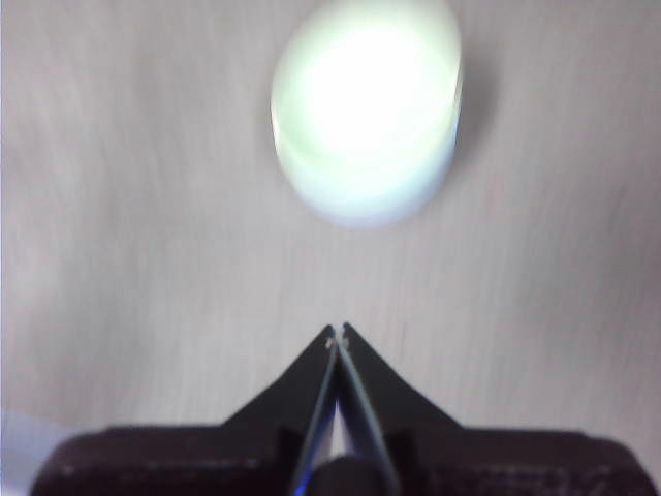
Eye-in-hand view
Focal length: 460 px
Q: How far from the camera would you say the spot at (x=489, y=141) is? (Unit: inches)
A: 15.7 inches
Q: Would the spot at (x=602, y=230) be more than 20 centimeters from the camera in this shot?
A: Yes
